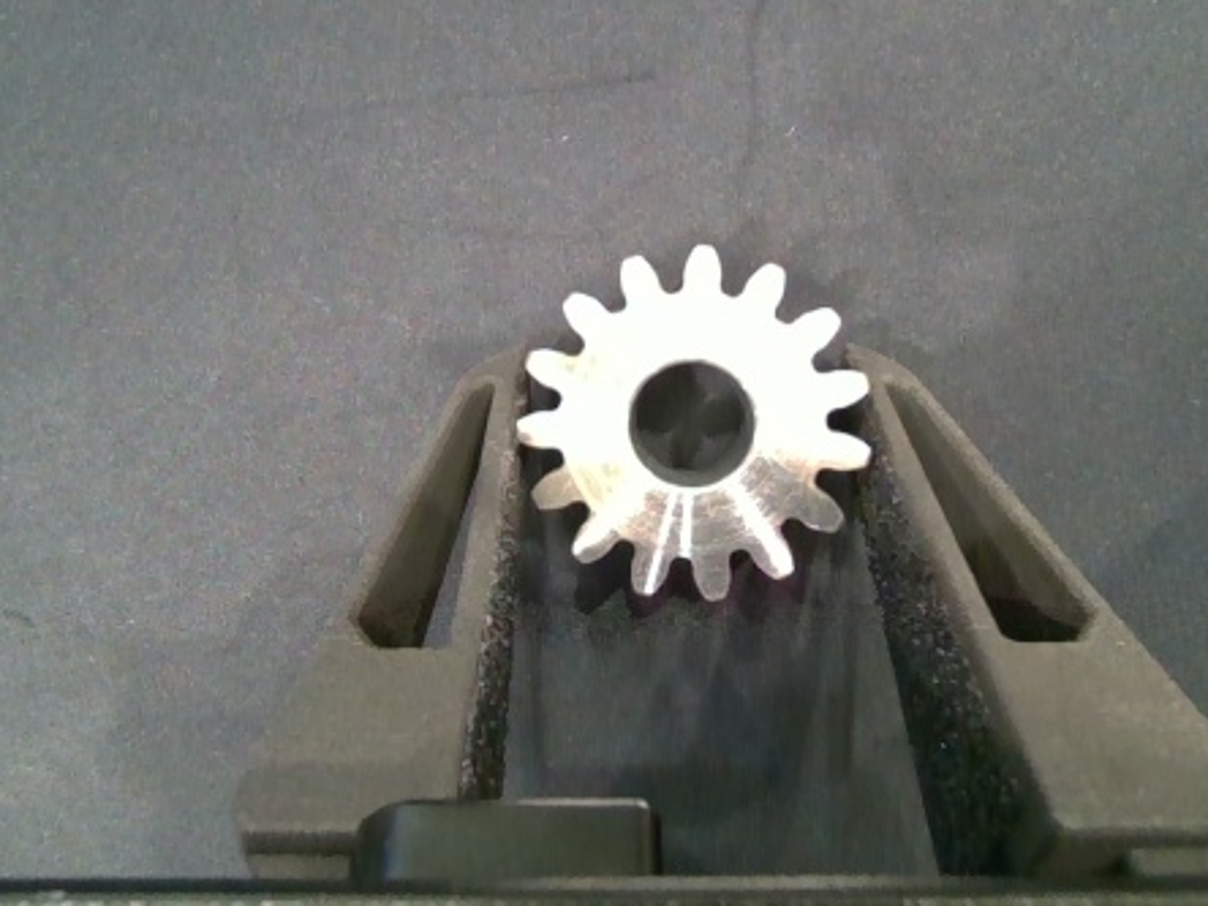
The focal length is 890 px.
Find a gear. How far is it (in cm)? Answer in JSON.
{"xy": [692, 485], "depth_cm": 10.7}
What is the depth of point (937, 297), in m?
0.128
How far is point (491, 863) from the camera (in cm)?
5.8
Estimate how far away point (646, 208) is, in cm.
13.1
